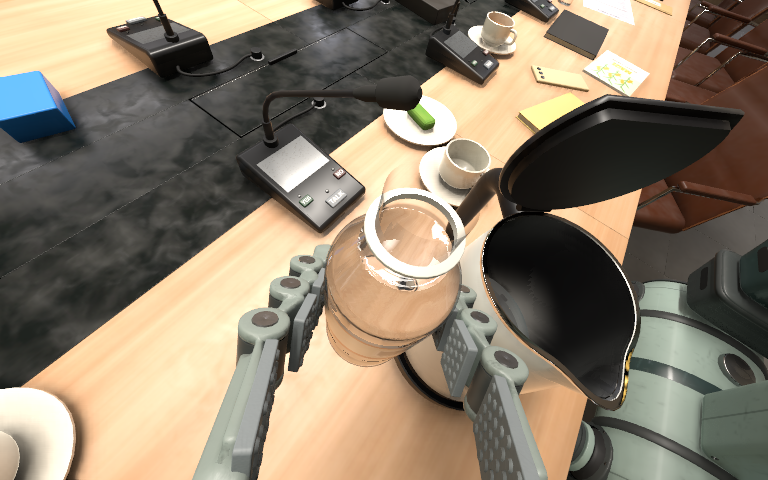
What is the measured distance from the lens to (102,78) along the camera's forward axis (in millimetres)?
509

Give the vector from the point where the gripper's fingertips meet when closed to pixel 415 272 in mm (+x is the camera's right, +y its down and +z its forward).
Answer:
(10, -16, -72)

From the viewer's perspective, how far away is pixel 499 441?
7.3 centimetres

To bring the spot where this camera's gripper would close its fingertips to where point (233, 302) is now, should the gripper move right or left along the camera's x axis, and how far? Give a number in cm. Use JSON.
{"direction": "left", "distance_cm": 19.1}

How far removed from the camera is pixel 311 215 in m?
0.412

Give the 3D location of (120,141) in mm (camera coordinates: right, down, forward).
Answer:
(-421, -157, 450)

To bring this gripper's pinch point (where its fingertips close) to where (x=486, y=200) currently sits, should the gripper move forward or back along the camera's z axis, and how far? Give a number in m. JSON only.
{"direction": "forward", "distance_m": 0.154}

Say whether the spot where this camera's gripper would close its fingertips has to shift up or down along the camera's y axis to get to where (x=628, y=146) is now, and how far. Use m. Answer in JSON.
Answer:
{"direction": "up", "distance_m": 0.075}

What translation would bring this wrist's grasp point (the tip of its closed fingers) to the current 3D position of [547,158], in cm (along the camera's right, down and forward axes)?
(9.1, -7.0, 0.7)

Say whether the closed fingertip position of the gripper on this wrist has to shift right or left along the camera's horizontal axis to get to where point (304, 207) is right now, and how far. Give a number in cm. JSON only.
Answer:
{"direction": "left", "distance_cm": 11.4}

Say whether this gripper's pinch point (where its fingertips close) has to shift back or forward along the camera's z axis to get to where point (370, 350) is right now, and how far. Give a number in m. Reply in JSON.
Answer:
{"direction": "back", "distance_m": 0.033}

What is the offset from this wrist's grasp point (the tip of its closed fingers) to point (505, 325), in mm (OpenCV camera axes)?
(80, 30, 34)

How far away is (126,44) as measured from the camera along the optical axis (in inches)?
20.60

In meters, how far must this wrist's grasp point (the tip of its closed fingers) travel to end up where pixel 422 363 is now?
0.191

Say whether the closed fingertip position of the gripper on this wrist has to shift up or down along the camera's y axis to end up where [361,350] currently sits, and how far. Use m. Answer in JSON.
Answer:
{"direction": "down", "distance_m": 0.022}

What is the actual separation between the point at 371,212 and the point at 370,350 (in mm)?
62

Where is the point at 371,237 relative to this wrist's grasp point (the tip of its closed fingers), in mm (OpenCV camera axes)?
(-2, -26, -69)

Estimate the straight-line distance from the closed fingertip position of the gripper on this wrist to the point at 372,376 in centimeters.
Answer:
24.3

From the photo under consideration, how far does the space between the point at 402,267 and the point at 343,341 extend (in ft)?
0.220

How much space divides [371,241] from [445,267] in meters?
0.022
